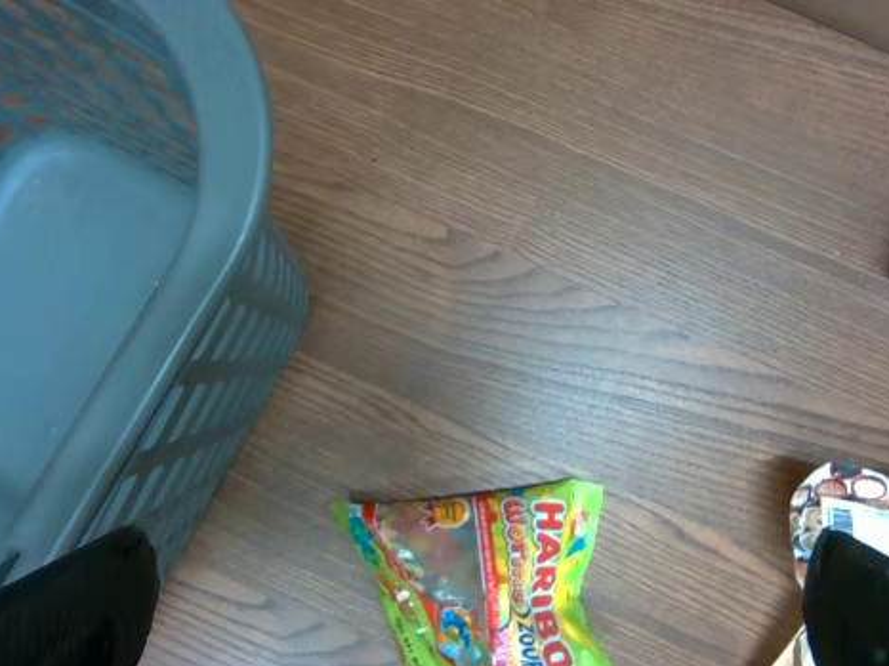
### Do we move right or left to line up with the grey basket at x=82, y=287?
Left

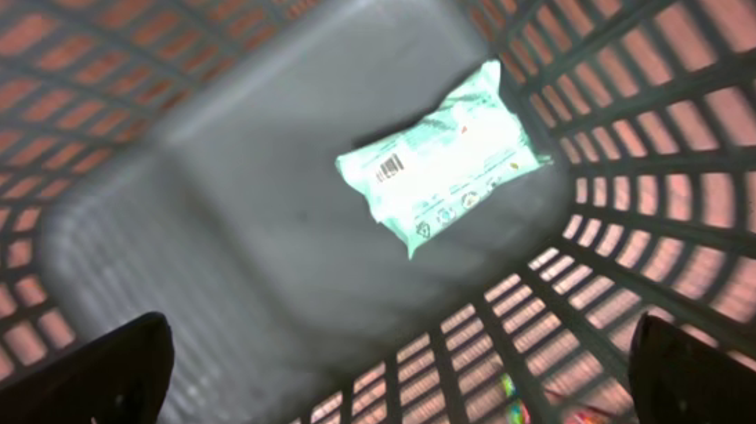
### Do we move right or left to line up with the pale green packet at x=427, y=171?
Right

